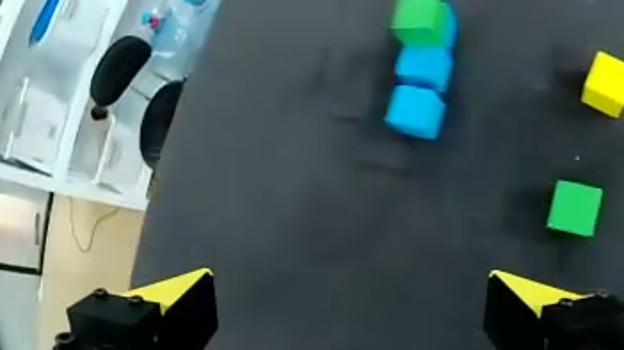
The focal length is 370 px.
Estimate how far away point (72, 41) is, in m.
1.069
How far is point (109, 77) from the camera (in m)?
1.042
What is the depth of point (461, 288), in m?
0.243
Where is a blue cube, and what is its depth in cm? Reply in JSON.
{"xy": [415, 112], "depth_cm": 26.7}
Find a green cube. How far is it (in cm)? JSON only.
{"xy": [576, 201], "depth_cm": 19.6}
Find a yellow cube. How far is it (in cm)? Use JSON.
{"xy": [608, 82], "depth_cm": 20.2}
